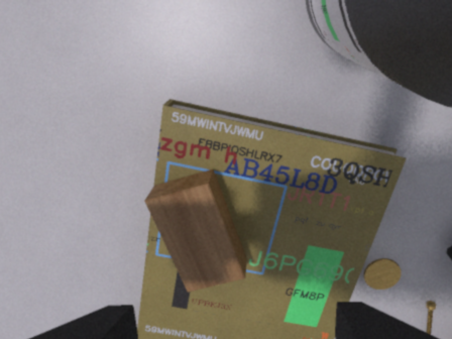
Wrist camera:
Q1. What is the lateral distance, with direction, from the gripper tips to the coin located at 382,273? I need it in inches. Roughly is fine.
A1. Maybe 3 inches right.

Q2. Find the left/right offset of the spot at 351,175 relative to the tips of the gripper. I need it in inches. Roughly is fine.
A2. Just about 2 inches right.

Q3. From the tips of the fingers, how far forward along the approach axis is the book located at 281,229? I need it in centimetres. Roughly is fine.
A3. Approximately 8 centimetres.

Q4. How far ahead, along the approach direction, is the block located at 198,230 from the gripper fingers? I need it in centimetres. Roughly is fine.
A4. Close to 6 centimetres.

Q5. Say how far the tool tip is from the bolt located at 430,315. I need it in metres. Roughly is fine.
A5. Approximately 0.16 metres.

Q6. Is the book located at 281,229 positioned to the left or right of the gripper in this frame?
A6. Should be right.

